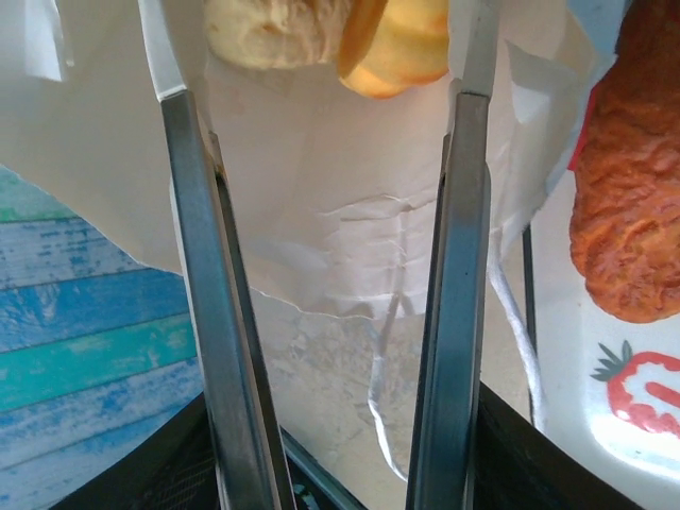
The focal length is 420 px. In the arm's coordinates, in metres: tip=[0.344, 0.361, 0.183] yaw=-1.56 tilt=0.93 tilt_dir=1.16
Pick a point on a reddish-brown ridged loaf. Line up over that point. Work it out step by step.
Reddish-brown ridged loaf: pixel (632, 191)
Where the gripper would land: (596, 292)
Offset right in the picture ≈ 0.015 m
Offset up in the picture ≈ 0.045 m
Picture right, in the arm's axes = (cos(yaw), sin(yaw)) = (cos(-1.56), sin(-1.56)) = (0.011, -1.000)
Picture up, in the arm's axes = (-sin(yaw), cos(yaw)) = (1.000, 0.011)
Move = offset right * picture right + offset up * picture up = 0.015 * (0.011, -1.000) + 0.045 * (1.000, 0.011) = (0.045, -0.015) m
New position = tip + move = (0.344, 0.361) + (0.045, -0.015) = (0.389, 0.346) m
Distance to move = sqrt(0.045^2 + (-0.015)^2) = 0.047 m
Lined up before the move (within 0.02 m)? 0.047 >= 0.02, so no
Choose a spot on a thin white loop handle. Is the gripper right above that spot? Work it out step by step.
Thin white loop handle: pixel (376, 386)
Where the gripper would land: (596, 292)
Offset right in the picture ≈ -0.170 m
Offset up in the picture ≈ -0.118 m
Picture right, in the arm's axes = (cos(yaw), sin(yaw)) = (cos(-1.56), sin(-1.56)) = (0.011, -1.000)
Picture up, in the arm's axes = (-sin(yaw), cos(yaw)) = (1.000, 0.011)
Move = offset right * picture right + offset up * picture up = -0.170 * (0.011, -1.000) + (-0.118) * (1.000, 0.011) = (-0.120, 0.169) m
New position = tip + move = (0.344, 0.361) + (-0.120, 0.169) = (0.224, 0.530) m
Distance to move = sqrt((-0.120)^2 + 0.169^2) = 0.207 m
Lined up (within 0.02 m)? 0.207 >= 0.02, so no
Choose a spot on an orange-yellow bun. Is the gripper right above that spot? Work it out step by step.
Orange-yellow bun: pixel (398, 48)
Where the gripper would land: (596, 292)
Offset right in the picture ≈ -0.066 m
Offset up in the picture ≈ 0.108 m
Picture right, in the arm's axes = (cos(yaw), sin(yaw)) = (cos(-1.56), sin(-1.56)) = (0.011, -1.000)
Picture up, in the arm's axes = (-sin(yaw), cos(yaw)) = (1.000, 0.011)
Move = offset right * picture right + offset up * picture up = -0.066 * (0.011, -1.000) + 0.108 * (1.000, 0.011) = (0.107, 0.067) m
New position = tip + move = (0.344, 0.361) + (0.107, 0.067) = (0.451, 0.428) m
Distance to move = sqrt(0.107^2 + 0.067^2) = 0.126 m
Lined up (within 0.02 m)? 0.126 >= 0.02, so no
